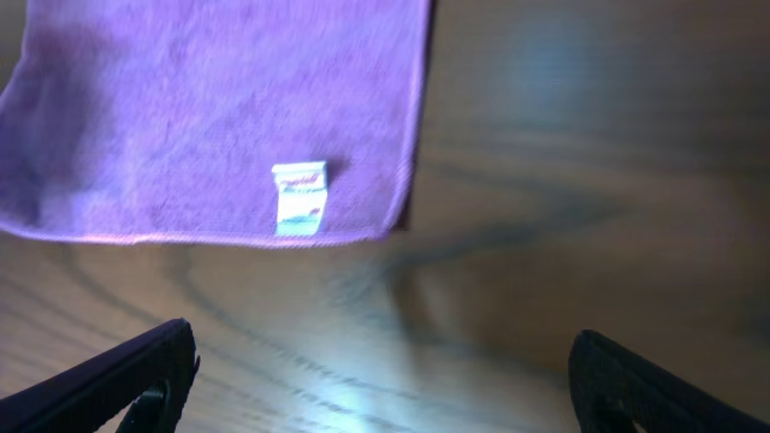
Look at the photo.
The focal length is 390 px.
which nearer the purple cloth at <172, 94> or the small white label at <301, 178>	The small white label.
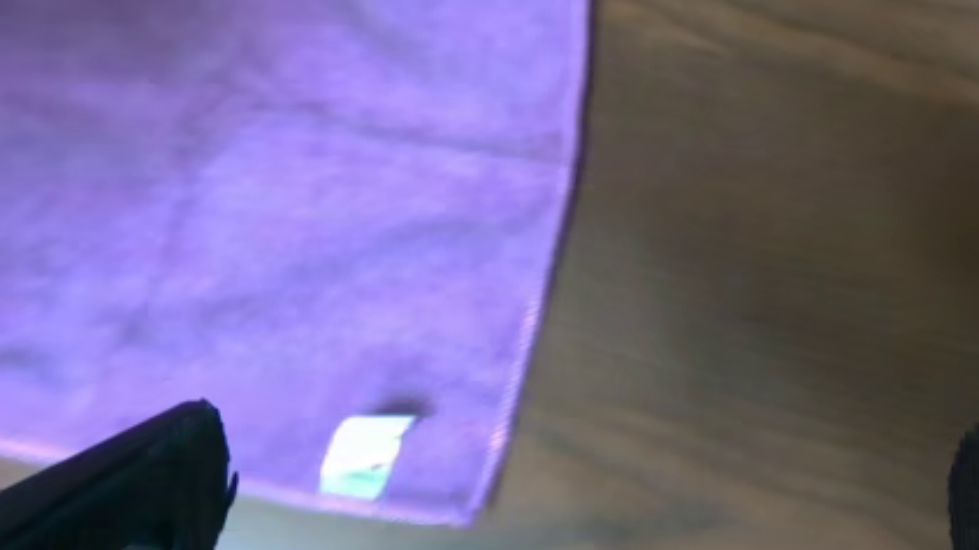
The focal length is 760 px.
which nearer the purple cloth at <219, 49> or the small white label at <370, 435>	The small white label.
